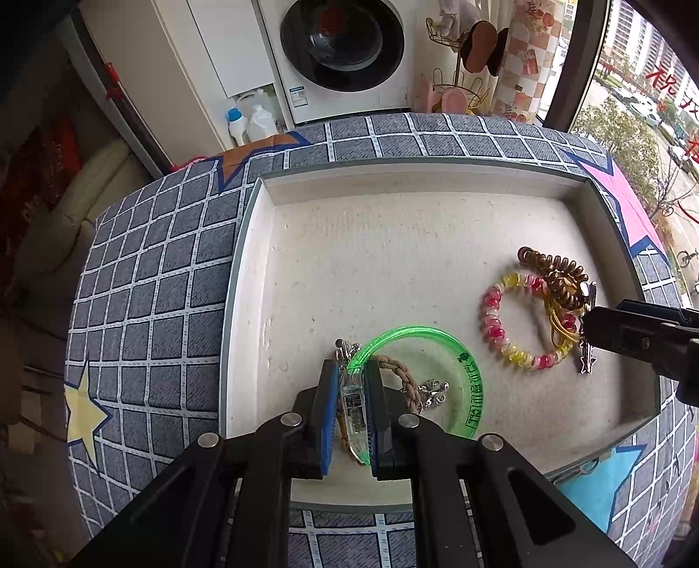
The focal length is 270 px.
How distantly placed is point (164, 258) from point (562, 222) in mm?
360

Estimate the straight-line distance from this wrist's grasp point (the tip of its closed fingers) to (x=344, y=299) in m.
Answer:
0.051

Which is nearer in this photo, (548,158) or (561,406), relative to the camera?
(561,406)

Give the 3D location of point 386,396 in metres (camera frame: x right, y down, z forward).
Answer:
(0.013, 0.036, 0.094)

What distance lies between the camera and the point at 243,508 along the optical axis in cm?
4.2

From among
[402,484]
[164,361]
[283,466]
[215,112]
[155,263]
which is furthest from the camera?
[215,112]

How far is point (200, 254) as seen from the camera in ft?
0.657

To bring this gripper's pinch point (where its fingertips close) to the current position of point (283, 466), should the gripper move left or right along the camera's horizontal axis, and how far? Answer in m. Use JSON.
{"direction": "left", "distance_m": 0.018}

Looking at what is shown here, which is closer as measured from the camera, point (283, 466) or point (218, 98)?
point (283, 466)

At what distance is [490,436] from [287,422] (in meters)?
0.062

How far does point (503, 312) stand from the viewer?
151mm

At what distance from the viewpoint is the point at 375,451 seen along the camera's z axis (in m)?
0.071

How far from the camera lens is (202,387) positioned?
0.520 ft

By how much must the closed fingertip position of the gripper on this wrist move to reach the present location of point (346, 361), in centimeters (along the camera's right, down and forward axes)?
(-0.3, 0.0, 1.7)

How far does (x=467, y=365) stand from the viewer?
134mm

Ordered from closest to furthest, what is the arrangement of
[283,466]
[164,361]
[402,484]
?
[283,466], [402,484], [164,361]

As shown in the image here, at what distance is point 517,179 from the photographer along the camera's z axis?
0.567 ft

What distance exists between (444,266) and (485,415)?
9.7 centimetres

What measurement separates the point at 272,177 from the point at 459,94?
3.478ft

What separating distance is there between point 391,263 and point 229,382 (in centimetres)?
12.2

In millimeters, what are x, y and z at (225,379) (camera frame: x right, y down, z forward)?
(-67, 43, 127)

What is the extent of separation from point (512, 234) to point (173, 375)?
0.275 m

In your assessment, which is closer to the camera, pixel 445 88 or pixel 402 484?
pixel 402 484

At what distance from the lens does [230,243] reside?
20.0 cm

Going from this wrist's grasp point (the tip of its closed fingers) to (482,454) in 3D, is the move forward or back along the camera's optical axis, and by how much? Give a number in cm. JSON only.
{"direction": "back", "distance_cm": 7.0}

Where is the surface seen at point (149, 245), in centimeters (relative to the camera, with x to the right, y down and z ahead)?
(-20.8, -5.5, 21.6)

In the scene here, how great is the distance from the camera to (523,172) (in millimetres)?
166
